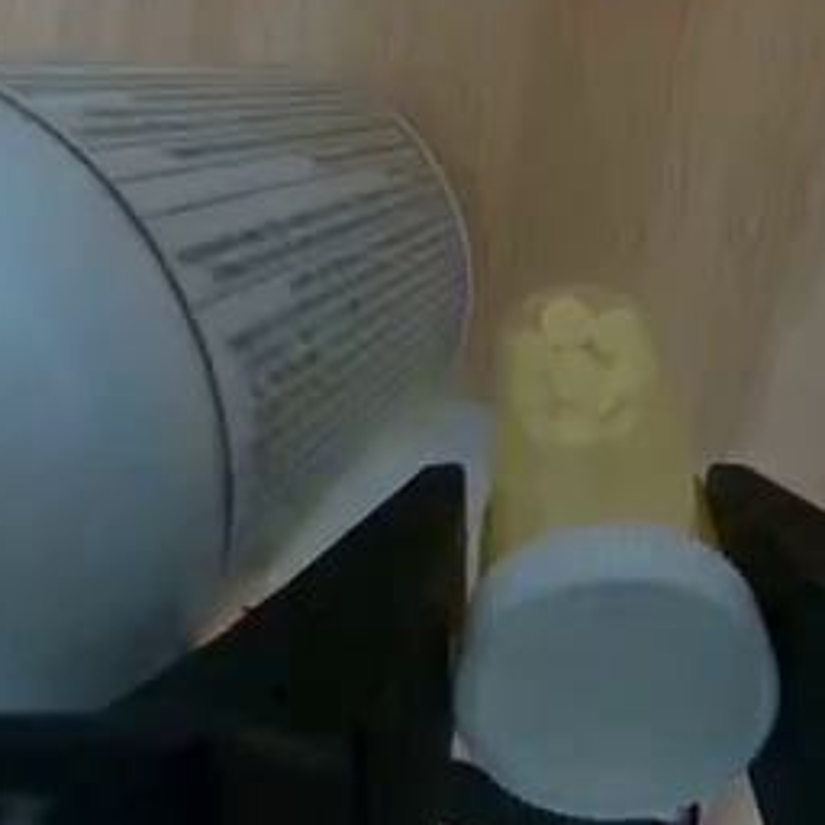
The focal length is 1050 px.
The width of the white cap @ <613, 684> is 2.4 centimetres.
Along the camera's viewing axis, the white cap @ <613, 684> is 7.8 centimetres out.
